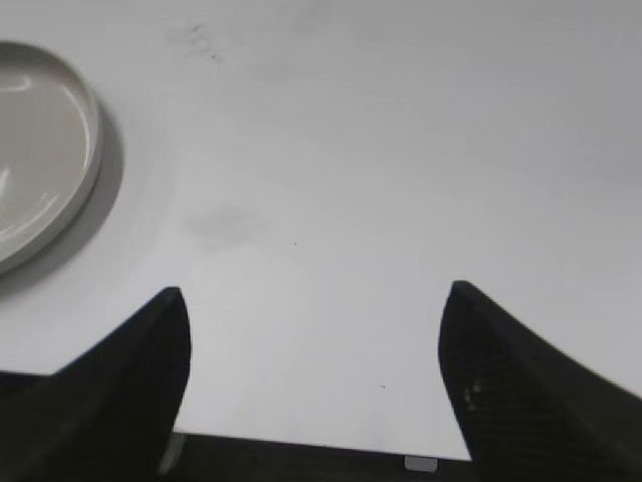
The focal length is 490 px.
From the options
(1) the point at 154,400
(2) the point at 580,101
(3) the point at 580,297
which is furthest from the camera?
(2) the point at 580,101

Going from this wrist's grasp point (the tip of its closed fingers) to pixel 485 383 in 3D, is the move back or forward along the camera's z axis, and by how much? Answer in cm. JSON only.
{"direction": "back", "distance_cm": 2.4}

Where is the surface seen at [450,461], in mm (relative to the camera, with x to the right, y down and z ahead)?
(74, 139, 289)

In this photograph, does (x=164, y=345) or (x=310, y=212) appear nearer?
(x=164, y=345)

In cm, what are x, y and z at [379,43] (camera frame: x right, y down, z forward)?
(4.9, -15.4, 42.6)

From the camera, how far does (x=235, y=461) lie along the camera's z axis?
0.298 m

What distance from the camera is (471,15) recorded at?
434 millimetres

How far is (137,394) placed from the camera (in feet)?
0.290

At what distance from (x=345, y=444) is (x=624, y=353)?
0.180 m

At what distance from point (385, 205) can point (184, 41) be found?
237 mm

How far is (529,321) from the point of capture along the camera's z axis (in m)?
0.318

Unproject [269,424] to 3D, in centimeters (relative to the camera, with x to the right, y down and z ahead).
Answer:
(-3.3, 12.2, 30.0)

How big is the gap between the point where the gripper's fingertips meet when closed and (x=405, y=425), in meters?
0.205

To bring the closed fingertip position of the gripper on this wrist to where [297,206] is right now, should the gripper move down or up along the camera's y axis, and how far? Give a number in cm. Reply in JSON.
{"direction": "up", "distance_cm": 3.8}

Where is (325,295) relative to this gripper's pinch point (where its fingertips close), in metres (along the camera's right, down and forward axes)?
(0.003, 0.024, 0.211)

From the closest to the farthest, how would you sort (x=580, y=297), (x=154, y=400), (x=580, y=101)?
(x=154, y=400) → (x=580, y=297) → (x=580, y=101)

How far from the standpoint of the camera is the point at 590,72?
40.1 centimetres

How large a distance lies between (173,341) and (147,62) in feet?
1.251

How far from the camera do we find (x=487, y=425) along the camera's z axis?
9.7 centimetres

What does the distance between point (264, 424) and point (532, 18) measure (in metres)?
0.390

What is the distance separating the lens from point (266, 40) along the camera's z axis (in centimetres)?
43.4

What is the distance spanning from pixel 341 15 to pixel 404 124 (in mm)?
129

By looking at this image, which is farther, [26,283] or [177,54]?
[177,54]

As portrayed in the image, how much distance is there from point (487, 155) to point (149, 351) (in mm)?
329

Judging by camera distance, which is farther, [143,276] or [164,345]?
[143,276]

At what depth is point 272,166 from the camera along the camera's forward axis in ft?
1.242

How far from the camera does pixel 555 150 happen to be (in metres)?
0.372
